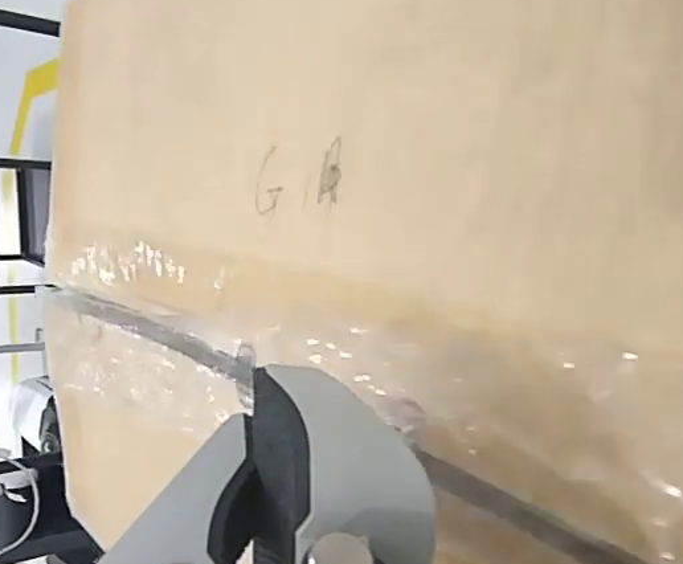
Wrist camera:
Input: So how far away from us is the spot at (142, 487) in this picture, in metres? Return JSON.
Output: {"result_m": 0.26}
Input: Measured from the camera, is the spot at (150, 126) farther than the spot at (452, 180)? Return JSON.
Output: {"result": true}
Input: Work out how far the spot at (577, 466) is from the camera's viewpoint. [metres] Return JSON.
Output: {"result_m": 0.12}
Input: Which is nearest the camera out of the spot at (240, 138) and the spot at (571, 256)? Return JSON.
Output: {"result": "spot at (571, 256)"}
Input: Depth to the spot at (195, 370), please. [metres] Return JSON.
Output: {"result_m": 0.23}
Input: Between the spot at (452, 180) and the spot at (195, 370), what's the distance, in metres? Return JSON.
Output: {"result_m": 0.13}
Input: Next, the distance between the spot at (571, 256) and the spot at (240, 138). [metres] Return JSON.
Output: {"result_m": 0.11}
